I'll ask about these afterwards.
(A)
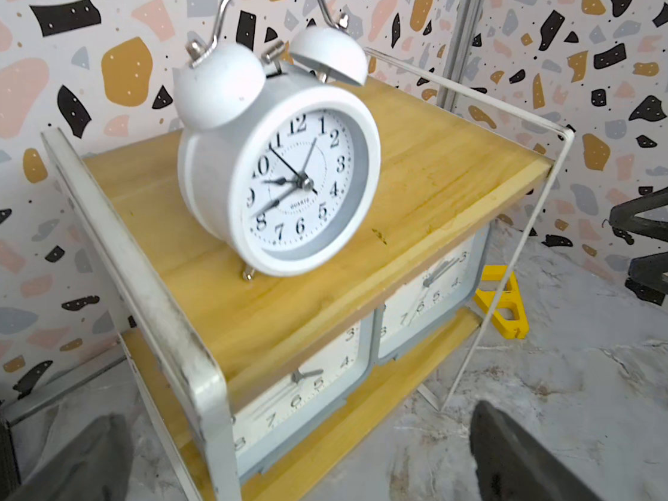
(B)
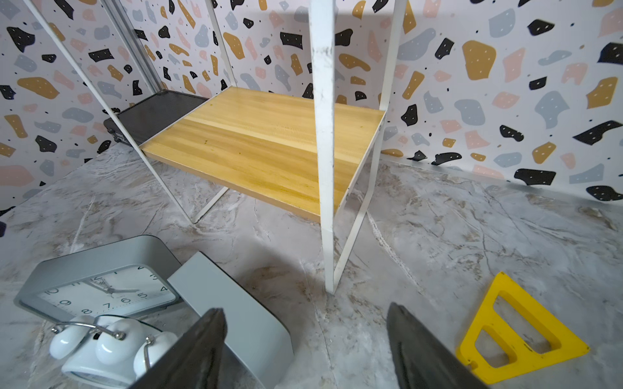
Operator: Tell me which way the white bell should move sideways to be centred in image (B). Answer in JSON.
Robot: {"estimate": "right"}
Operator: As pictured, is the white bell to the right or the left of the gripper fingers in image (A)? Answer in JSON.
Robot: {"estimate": "left"}
